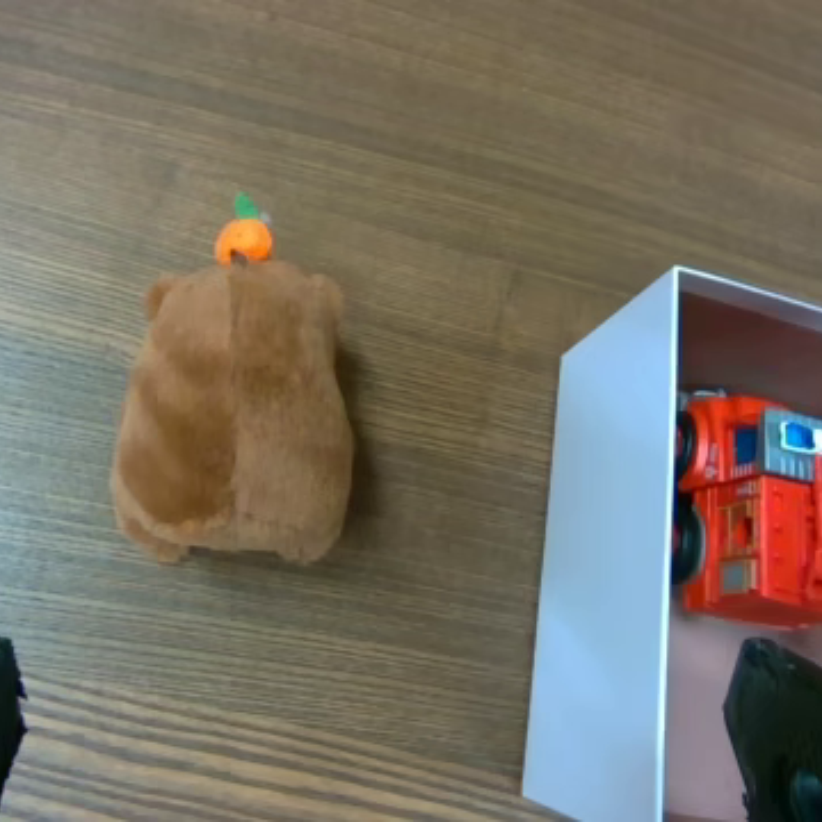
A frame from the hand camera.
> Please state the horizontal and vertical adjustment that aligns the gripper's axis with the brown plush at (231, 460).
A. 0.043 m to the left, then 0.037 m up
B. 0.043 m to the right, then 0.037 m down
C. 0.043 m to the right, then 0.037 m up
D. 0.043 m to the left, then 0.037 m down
D. 0.043 m to the left, then 0.037 m down
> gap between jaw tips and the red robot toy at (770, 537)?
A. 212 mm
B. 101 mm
A. 212 mm
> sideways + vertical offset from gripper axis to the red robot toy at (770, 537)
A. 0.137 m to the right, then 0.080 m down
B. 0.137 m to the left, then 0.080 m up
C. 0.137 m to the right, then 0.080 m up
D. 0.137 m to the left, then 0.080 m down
A. 0.137 m to the right, then 0.080 m down
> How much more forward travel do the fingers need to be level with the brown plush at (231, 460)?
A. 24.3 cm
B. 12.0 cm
B. 12.0 cm
